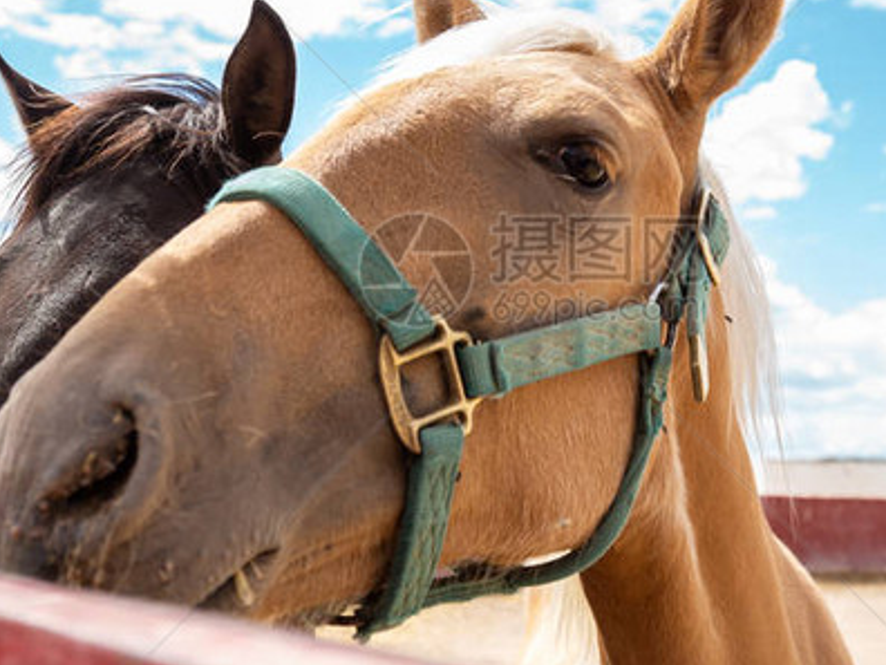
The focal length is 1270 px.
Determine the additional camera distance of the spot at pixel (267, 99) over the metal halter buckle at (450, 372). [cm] 57.9 cm.
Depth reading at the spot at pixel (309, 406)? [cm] 76.7 cm.
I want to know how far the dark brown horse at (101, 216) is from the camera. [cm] 127.1 cm.
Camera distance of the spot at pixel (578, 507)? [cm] 89.6 cm.
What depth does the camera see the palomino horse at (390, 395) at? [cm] 79.5 cm.
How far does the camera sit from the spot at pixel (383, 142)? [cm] 86.9 cm.
